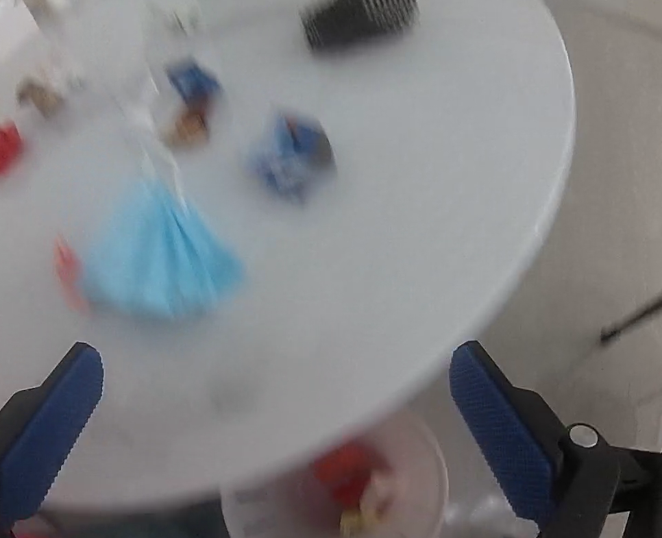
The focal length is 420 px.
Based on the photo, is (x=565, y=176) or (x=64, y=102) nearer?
(x=565, y=176)

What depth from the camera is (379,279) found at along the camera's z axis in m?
0.288

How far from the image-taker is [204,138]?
1.197 ft

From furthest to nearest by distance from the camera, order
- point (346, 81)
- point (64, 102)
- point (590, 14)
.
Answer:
point (590, 14)
point (64, 102)
point (346, 81)

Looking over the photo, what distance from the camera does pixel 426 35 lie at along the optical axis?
0.410 m

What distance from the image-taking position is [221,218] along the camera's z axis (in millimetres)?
324

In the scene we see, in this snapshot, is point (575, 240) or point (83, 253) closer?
point (83, 253)

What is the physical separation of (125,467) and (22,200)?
31.2 centimetres

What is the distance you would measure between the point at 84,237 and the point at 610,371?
1.165m

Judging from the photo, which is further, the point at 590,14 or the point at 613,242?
the point at 590,14

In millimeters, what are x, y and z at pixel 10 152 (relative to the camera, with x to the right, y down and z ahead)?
(-377, -132, 381)

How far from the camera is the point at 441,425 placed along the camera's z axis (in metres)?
0.919

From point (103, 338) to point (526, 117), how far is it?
0.407 meters

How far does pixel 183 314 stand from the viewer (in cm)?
28.9

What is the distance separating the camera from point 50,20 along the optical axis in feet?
1.974

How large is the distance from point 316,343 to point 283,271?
0.059 metres

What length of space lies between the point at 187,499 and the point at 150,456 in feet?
0.126

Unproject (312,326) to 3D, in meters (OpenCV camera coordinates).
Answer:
(-0.012, 0.038, 0.278)

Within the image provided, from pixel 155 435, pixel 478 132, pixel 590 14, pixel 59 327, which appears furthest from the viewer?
pixel 590 14

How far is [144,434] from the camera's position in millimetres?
250

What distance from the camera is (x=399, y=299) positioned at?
0.920ft

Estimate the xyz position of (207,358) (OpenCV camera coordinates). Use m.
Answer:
(-0.082, 0.062, 0.273)
